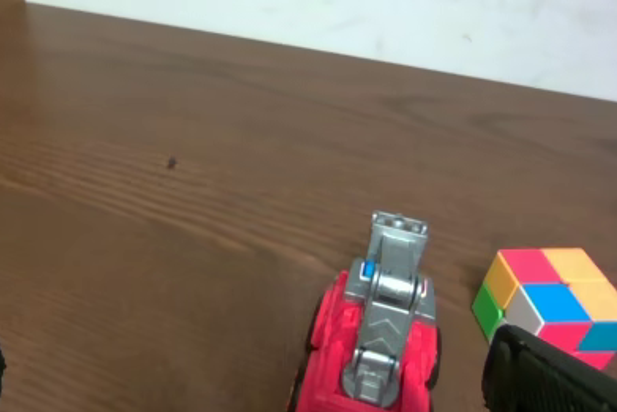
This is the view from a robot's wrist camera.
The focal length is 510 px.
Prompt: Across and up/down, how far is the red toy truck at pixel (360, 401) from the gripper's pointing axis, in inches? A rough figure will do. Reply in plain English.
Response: To line the gripper up with the red toy truck at pixel (360, 401) in its own frame, it should move 2 inches right and 4 inches down.

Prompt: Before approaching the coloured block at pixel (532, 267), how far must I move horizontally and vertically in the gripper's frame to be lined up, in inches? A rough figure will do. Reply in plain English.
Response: The alignment correction needed for the coloured block at pixel (532, 267) in the end effector's frame is 6 inches right and 4 inches down.

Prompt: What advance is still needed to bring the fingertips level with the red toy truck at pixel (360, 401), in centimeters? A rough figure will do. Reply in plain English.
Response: The red toy truck at pixel (360, 401) lies ahead of the gripper tips, along the gripper axis, by 8 centimeters.

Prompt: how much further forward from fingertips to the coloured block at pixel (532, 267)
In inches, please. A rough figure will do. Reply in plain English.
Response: For the fingertips to be even with the coloured block at pixel (532, 267), the arm must advance 6 inches.

